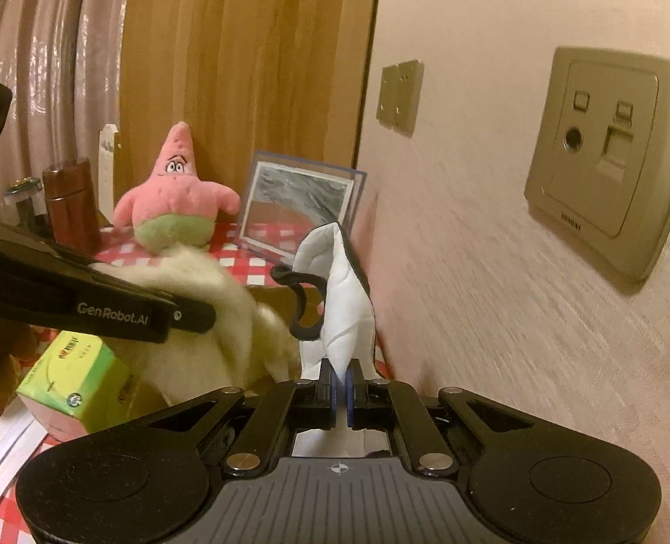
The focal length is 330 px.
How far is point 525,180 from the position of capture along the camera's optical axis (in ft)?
0.506

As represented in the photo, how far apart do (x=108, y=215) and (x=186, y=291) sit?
118.8cm

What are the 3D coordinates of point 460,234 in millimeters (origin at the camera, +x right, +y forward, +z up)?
(94, 233, 29)

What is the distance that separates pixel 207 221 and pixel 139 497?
1.869ft

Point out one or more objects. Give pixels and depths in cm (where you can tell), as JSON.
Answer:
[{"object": "black strap", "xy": [300, 313]}, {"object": "brown cylinder", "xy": [72, 204], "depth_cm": 47.6}, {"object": "green tissue box", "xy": [72, 380], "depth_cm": 20.6}]

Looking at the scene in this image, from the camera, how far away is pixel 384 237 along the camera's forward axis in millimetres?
451

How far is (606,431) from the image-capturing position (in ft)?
0.283

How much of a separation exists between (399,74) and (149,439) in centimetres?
43.6

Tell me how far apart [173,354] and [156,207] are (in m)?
0.420

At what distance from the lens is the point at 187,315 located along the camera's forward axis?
0.167 meters

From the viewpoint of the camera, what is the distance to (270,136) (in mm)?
608

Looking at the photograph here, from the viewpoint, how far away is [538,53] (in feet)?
0.410

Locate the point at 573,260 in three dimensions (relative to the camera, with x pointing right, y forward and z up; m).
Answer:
(0.107, 0.120, 0.007)

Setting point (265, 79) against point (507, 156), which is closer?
point (507, 156)

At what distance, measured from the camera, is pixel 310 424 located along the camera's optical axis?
100mm

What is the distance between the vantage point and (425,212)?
0.305 meters

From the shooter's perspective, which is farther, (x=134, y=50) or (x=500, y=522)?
(x=134, y=50)
